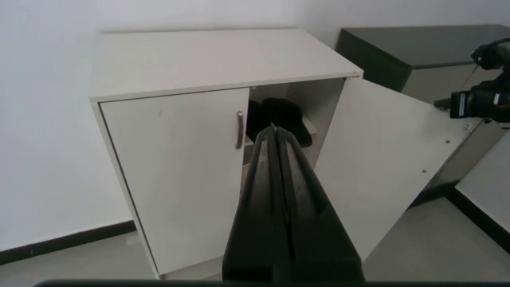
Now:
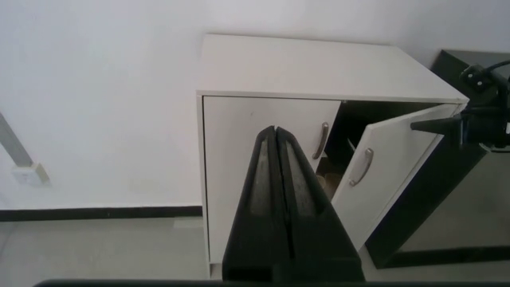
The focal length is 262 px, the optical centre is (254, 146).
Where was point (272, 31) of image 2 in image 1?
[176, 25]
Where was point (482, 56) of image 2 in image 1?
[375, 31]
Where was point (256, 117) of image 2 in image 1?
[167, 116]
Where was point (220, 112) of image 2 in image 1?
[124, 117]
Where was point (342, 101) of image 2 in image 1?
[251, 88]
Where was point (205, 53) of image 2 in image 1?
[102, 55]
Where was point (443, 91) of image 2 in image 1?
[343, 65]
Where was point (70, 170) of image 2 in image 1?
out of view
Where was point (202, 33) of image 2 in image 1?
[98, 35]
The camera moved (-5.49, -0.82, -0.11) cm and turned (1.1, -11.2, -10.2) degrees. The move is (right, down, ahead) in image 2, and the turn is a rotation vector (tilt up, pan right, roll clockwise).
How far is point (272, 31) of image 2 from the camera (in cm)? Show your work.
Match in image 1: (176, 25)
Lens distortion: small
Without the rotation = (176, 25) rotated by (-1.1, 11.2, 10.2) degrees = (251, 28)
Disparity in x = 251 - 272 = -21 px
Pixels from centre = 251 - 254 = -3 px
Depth = (focal length * move right - pixels from centre * move ahead) / disparity = (262 * (-5.49) - (-3) * (-0.11)) / (-21) = (-1438.38 - 0.33) / (-21) = -1438.71 / (-21) = 68.5 cm
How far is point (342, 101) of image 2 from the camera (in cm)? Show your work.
Match in image 1: (251, 88)
Lens distortion: small
Without the rotation = (251, 88) rotated by (-1.1, 11.2, 10.2) degrees = (313, 97)
Disparity in x = 313 - 342 = -29 px
Pixels from centre = 313 - 254 = 59 px
Depth = (focal length * move right - pixels from centre * move ahead) / disparity = (262 * (-5.49) - 59 * (-0.11)) / (-29) = (-1438.38 - (-6.49)) / (-29) = -1431.89 / (-29) = 49.4 cm
